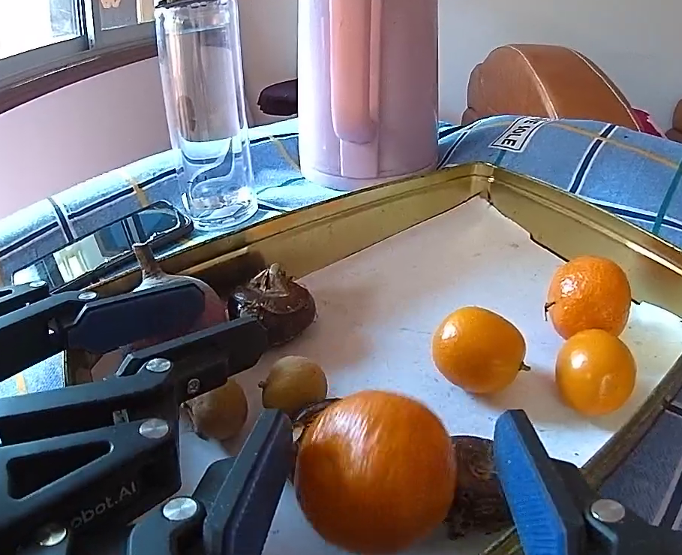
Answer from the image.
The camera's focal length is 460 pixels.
Operator: From the camera's viewpoint, is the point at x=523, y=25 closer in than the point at x=312, y=466? Yes or no?
Robot: no
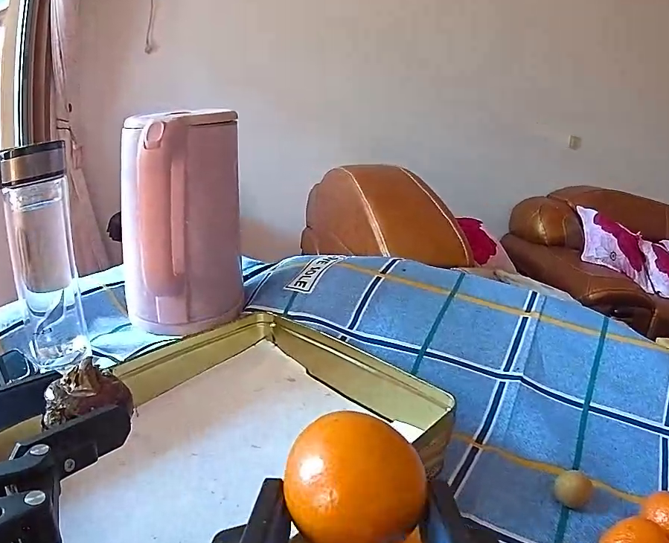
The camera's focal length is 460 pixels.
Operator: From the camera's viewpoint, is the point at x=361, y=509 closer in than the point at x=234, y=300? Yes or no?
Robot: yes
